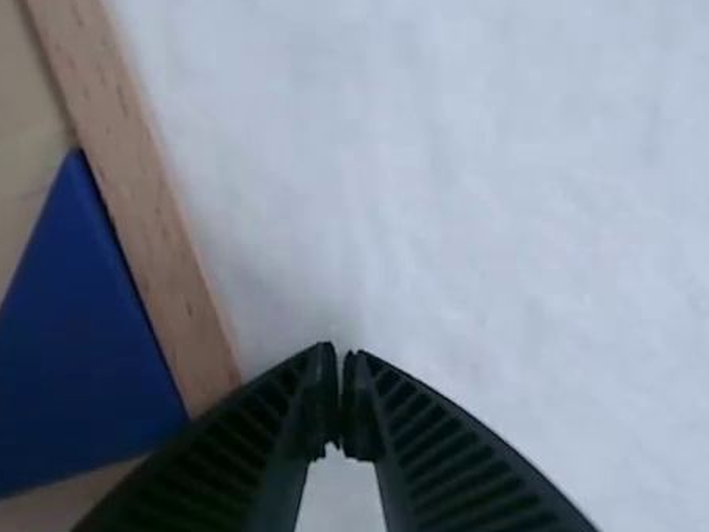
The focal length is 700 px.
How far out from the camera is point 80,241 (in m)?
0.11

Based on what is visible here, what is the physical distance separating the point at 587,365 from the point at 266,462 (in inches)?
2.48

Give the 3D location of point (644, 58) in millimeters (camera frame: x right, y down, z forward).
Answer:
(48, -34, 115)

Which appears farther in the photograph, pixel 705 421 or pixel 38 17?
pixel 705 421

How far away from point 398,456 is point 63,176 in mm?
66

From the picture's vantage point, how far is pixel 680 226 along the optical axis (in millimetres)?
122

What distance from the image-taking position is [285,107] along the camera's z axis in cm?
11.4

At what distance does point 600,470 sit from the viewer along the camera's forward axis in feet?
0.43

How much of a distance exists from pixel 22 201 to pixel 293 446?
0.189 ft

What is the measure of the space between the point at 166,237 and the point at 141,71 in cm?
2.6

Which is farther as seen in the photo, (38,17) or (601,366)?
(601,366)

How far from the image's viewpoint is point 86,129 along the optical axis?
0.11m

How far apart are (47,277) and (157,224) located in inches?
0.75

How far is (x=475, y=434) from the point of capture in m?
0.10

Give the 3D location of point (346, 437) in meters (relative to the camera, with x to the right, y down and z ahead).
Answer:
(-0.001, 0.027, 0.112)

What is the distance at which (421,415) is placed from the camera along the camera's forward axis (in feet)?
0.34

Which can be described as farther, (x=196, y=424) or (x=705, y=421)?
(x=705, y=421)

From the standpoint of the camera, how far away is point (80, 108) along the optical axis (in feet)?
0.36

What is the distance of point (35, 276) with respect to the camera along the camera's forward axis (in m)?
0.11

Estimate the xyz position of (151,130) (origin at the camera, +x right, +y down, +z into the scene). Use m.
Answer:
(-0.032, -0.021, 0.113)
